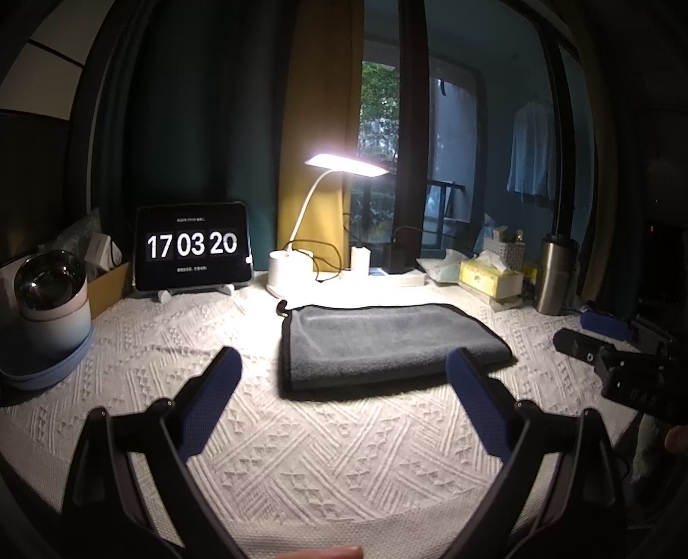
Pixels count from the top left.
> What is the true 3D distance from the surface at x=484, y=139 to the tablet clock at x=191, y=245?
around 2527 millimeters
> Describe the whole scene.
A table with a white textured cloth stands by a window, with a folded grey towel in the middle under a lit desk lamp. A tablet showing the time and some stacked bowls are on the left, while a tissue box and a metal tumbler are on the right. Dark green and yellow curtains hang behind, and two gripper jaws reach in from the bottom.
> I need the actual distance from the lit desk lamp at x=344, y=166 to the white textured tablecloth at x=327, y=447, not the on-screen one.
around 373 millimeters
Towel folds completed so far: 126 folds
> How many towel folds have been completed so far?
126 folds
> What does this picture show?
It shows a gripper's view of a lamplit table by a window, with a folded grey towel on a white patterned cloth.
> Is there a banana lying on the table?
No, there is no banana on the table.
